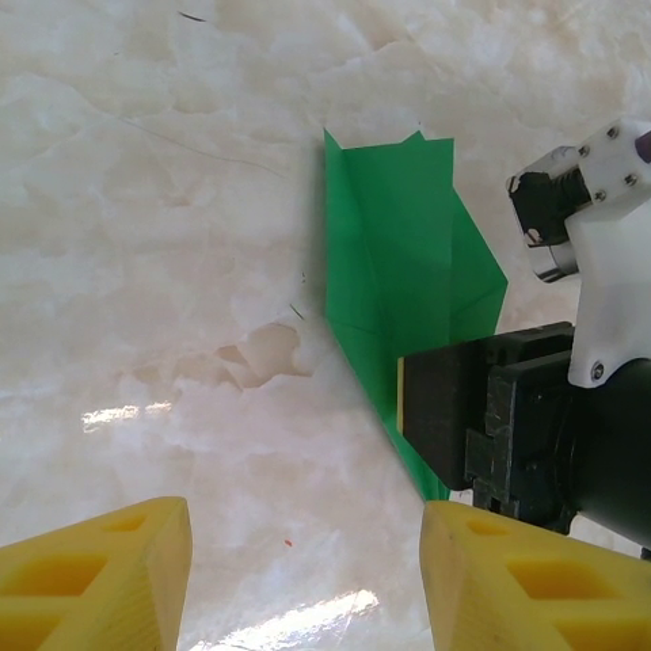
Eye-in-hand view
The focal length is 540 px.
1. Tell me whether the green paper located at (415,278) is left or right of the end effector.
right
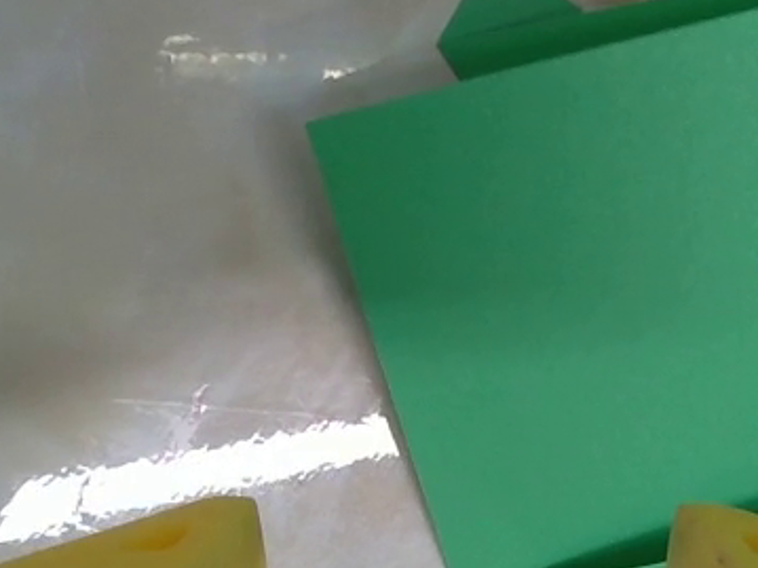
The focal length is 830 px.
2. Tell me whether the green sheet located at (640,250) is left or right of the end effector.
right
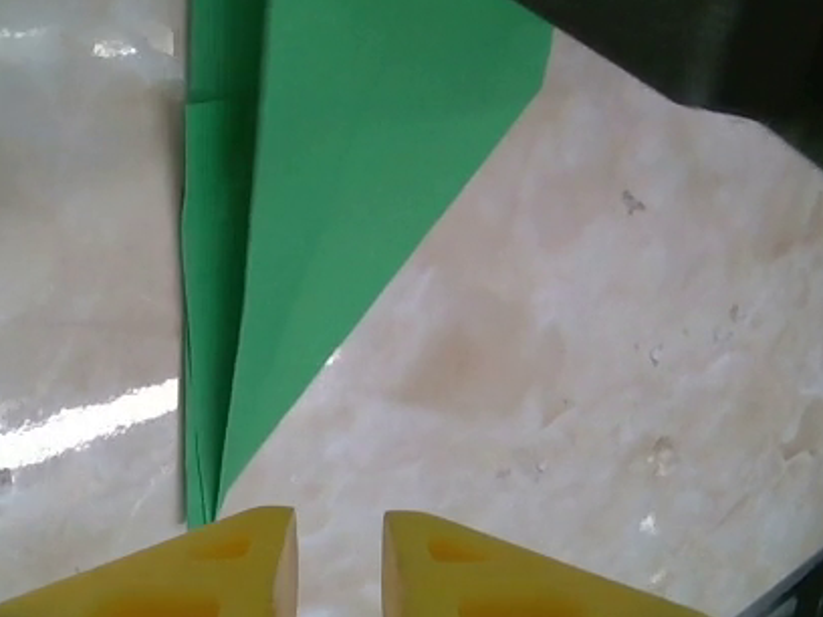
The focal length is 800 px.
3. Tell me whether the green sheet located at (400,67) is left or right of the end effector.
right
